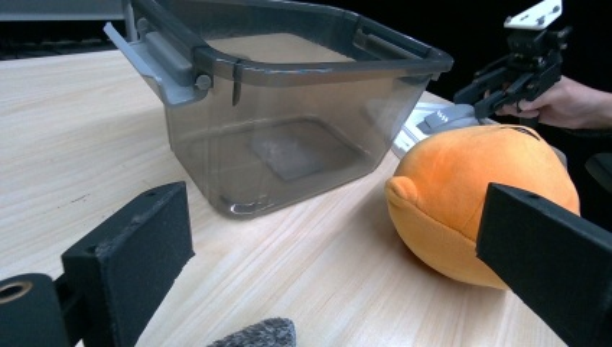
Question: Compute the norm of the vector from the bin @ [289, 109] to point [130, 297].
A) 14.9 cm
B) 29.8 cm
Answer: A

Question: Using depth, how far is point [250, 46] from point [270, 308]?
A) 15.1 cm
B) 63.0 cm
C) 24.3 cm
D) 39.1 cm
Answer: C

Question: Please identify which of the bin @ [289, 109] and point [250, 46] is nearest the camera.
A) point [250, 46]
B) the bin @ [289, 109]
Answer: B

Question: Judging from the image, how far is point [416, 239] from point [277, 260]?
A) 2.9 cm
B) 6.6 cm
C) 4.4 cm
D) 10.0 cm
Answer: D

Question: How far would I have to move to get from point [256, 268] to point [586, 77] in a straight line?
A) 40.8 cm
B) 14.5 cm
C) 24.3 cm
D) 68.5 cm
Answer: D

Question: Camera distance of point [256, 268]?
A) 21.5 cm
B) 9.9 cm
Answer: A

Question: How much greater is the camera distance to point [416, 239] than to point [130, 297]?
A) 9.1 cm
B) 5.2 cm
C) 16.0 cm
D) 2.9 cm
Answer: C

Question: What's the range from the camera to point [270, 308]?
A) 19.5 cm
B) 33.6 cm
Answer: A

